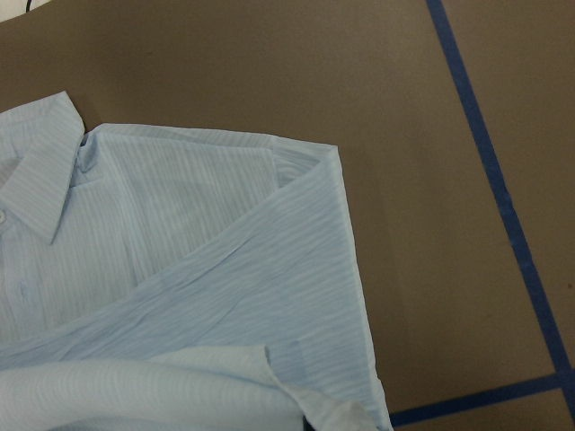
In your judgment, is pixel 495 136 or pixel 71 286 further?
pixel 71 286

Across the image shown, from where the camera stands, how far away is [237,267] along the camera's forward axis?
0.32 metres

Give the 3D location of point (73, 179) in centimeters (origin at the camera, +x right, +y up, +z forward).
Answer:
(-17.9, 2.9, 34.5)

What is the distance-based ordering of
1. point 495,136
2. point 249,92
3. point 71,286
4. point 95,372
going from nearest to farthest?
point 95,372 < point 495,136 < point 249,92 < point 71,286

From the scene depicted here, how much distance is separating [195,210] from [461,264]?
20.0 cm

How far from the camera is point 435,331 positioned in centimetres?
28.9

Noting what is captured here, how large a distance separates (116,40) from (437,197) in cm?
28.7

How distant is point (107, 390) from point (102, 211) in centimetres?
14.4

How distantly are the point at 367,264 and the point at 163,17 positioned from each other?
10.10 inches

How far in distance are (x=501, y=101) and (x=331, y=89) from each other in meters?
0.12

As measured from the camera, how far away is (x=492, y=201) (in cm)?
28.5

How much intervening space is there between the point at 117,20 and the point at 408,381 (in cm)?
36.5

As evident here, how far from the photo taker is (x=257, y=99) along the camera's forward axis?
1.053ft

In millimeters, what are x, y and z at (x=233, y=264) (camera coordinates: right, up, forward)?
(-42, -38, 318)

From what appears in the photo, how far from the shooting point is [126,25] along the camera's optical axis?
34.5 cm

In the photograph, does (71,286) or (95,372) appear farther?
(71,286)

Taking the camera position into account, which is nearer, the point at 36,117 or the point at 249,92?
the point at 249,92

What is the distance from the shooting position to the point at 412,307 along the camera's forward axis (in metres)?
0.29

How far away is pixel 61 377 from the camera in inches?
10.61

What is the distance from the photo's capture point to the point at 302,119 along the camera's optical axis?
0.31 m

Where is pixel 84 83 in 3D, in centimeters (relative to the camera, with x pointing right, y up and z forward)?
(-17.3, 11.0, 35.0)

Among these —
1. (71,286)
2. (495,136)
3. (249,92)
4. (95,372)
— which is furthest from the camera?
(71,286)

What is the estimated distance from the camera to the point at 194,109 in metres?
0.33
